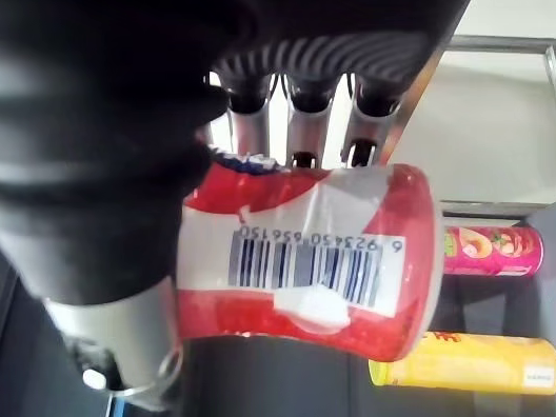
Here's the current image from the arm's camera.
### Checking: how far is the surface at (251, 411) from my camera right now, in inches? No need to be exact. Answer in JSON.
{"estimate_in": 18}

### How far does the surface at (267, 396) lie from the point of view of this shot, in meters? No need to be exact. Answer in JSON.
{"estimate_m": 0.45}

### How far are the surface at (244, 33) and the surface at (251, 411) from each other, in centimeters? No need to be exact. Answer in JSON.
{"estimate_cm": 50}

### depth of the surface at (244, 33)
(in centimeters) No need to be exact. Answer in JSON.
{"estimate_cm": 7}

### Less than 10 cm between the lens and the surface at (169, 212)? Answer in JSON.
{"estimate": true}

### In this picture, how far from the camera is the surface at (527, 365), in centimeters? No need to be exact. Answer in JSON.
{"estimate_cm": 33}

